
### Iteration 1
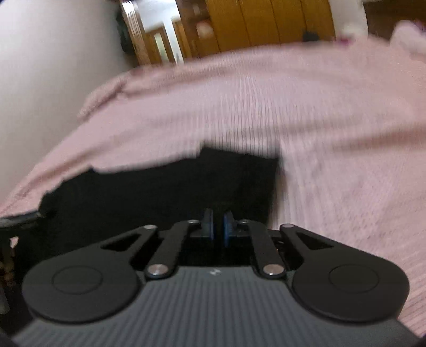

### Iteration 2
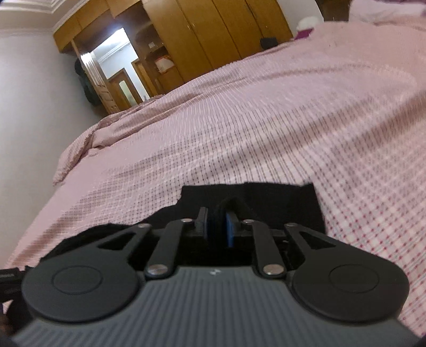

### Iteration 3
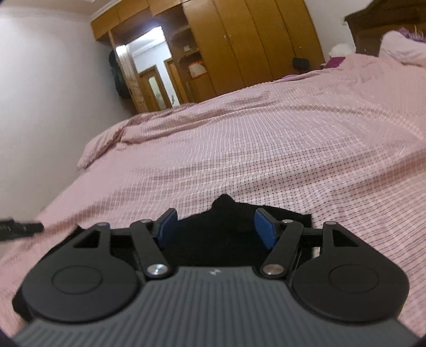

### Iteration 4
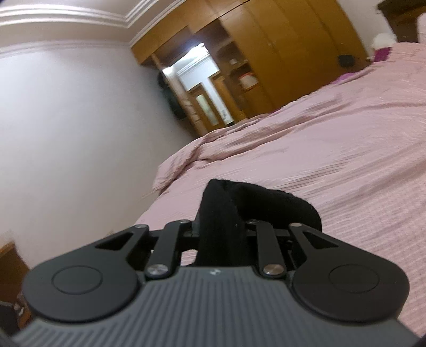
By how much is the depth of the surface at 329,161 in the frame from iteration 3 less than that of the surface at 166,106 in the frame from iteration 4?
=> 2.71 meters.
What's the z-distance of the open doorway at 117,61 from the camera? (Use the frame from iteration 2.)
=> 2.84 meters.
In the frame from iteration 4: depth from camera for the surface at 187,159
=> 1.07 meters.
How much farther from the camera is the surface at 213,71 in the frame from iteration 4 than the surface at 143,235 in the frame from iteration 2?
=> 3.20 meters.
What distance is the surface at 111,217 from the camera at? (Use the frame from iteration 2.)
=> 0.27 meters.
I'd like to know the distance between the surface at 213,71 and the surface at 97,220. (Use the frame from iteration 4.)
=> 3.01 meters.
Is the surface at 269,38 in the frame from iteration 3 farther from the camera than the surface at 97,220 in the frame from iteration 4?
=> Yes.
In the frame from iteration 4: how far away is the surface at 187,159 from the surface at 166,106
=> 2.21 meters.
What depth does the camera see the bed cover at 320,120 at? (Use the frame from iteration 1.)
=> 0.28 meters.
